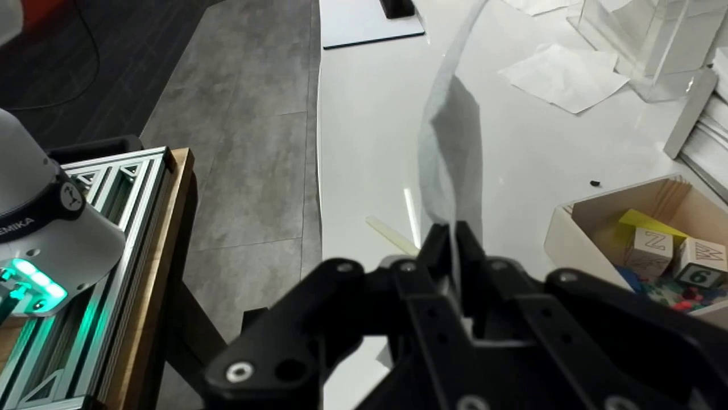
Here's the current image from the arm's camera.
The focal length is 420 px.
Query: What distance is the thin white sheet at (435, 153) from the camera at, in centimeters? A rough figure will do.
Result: about 16 centimeters
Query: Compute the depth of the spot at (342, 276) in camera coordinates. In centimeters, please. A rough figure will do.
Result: about 12 centimeters
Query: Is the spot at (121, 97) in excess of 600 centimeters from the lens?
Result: no
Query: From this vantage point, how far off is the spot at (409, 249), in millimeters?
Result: about 444 millimeters
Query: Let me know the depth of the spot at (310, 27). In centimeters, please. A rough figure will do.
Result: about 300 centimeters
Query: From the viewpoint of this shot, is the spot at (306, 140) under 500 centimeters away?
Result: yes
